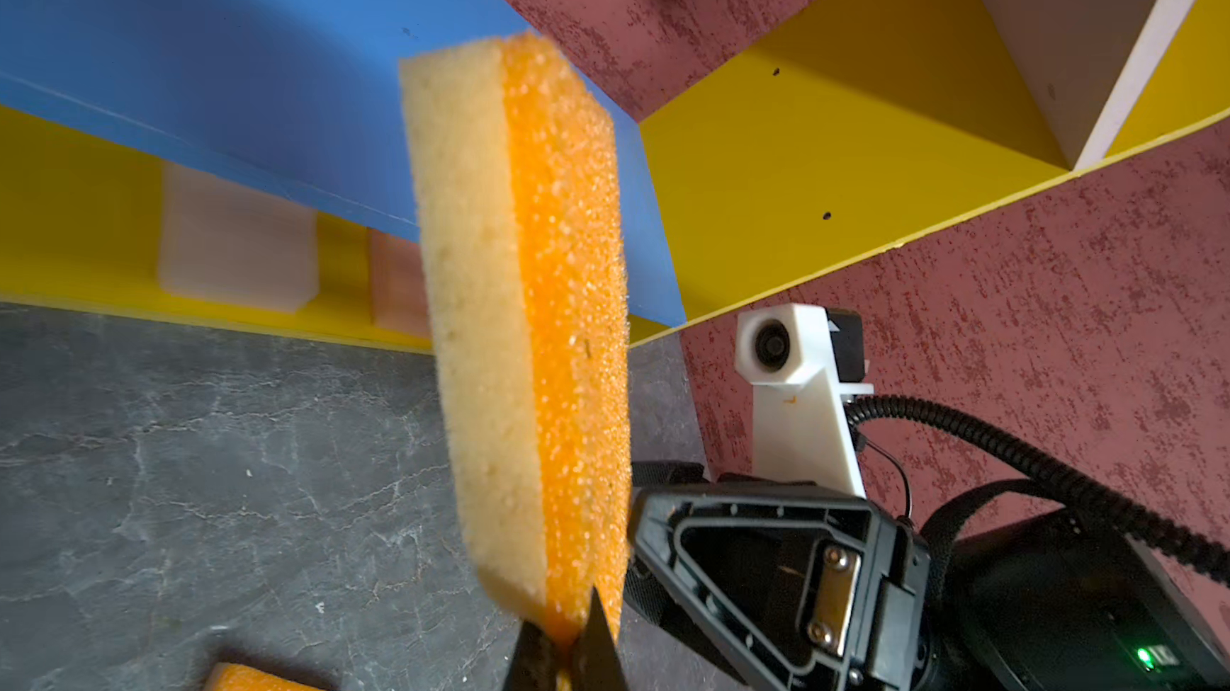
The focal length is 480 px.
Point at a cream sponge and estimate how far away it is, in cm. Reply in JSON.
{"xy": [486, 317], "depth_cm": 6.7}
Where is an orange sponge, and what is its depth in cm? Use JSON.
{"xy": [550, 324], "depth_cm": 6.9}
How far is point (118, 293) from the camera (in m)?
0.23
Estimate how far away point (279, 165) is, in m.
0.17
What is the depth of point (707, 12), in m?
0.48
